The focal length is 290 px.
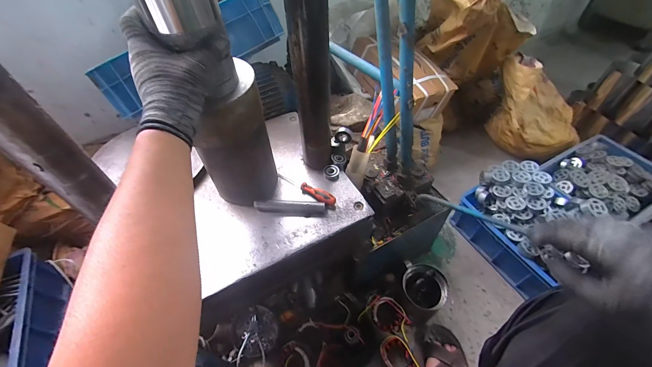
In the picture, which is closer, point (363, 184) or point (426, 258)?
point (363, 184)

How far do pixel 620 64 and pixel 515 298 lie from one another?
39.11 inches

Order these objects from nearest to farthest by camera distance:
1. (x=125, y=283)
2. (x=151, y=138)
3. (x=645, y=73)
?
(x=125, y=283)
(x=151, y=138)
(x=645, y=73)

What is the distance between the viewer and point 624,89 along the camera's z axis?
1.163 metres

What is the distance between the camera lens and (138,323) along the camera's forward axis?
19.1 centimetres

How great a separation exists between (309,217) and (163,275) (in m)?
0.371

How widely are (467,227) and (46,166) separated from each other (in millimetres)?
1083

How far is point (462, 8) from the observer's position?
90.4 centimetres

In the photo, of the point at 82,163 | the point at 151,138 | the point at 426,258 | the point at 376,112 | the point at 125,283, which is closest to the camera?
the point at 125,283

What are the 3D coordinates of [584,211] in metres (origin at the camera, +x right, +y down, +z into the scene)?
(0.688, 0.075, 0.773)

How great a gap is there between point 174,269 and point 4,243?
83.3 cm

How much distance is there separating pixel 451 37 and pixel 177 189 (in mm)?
1073

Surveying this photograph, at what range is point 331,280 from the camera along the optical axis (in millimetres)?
842

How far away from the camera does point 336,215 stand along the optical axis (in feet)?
1.906

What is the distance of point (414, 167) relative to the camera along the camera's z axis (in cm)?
77.2

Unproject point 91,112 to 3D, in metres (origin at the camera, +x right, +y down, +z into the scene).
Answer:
(-0.750, -0.228, 0.930)

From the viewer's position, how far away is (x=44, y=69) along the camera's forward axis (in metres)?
0.820

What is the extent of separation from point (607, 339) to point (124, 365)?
20.13 inches

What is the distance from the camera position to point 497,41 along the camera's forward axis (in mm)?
1003

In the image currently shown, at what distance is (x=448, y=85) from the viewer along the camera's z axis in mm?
1052

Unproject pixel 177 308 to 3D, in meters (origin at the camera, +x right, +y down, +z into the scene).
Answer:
(-0.116, 0.098, 0.227)

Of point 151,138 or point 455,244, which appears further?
point 455,244

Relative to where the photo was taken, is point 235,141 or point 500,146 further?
point 500,146
